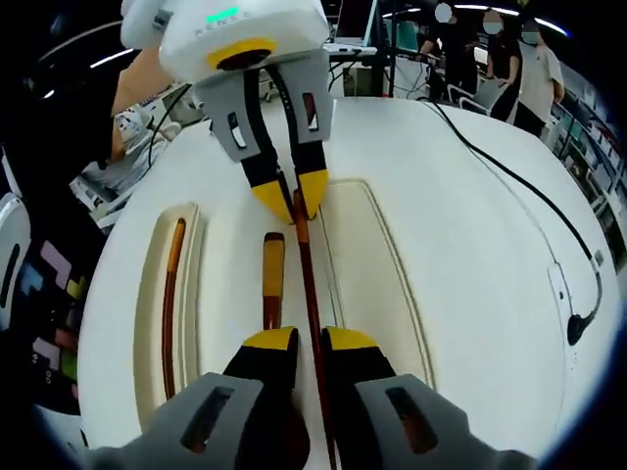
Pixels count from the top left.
- sensor-to-point at (430, 355) distance: 10 centimeters
- the point at (422, 375) camera distance: 9 centimeters
- range to the point at (255, 214): 19 centimeters
- the point at (457, 157) distance from lens: 22 centimeters
- viewer distance to the point at (247, 147): 12 centimeters
- range to the point at (181, 359): 11 centimeters
- dist the point at (430, 355) to the point at (255, 214): 18 centimeters
